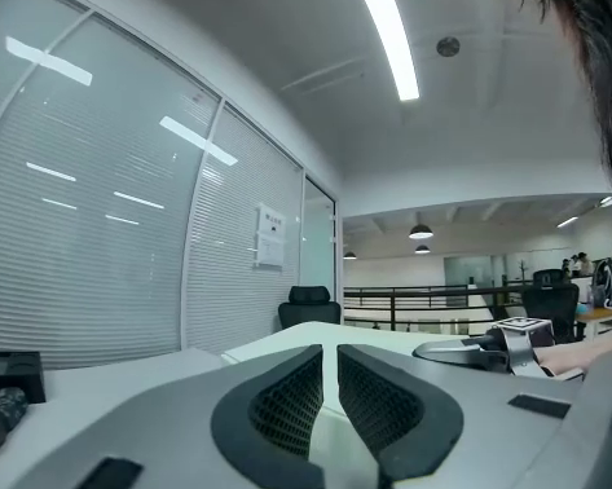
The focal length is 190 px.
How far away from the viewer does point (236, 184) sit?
1280 millimetres

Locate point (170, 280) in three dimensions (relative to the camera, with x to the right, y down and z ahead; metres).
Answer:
(-0.675, 0.169, 0.871)

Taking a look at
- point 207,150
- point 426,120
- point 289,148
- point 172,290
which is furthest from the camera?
point 426,120

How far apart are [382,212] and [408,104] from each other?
5.070 ft

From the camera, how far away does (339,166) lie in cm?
283.1

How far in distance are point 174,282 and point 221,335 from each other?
42.6 centimetres

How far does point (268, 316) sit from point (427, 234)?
3.321 metres

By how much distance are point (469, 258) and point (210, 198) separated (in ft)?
19.832

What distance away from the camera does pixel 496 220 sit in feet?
12.954

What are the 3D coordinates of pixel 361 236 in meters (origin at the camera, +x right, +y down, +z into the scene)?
(1.595, -0.249, 5.460)

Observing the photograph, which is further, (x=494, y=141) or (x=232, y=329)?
(x=494, y=141)

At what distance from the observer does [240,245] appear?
4.189 feet

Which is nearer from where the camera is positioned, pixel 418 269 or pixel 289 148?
pixel 289 148

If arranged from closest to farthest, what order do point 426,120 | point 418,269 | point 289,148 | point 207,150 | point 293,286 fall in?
point 207,150, point 293,286, point 289,148, point 426,120, point 418,269

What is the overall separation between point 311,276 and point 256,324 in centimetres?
84.5

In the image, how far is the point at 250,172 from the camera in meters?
1.395

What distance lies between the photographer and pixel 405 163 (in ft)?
7.784

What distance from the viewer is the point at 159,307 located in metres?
0.807

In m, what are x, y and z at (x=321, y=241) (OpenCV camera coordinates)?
(0.183, -0.039, 2.308)

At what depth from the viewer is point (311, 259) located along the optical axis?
6.723ft

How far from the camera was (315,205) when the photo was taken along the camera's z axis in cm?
224.2

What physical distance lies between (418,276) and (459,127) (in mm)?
3564

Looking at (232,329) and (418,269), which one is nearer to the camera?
(232,329)
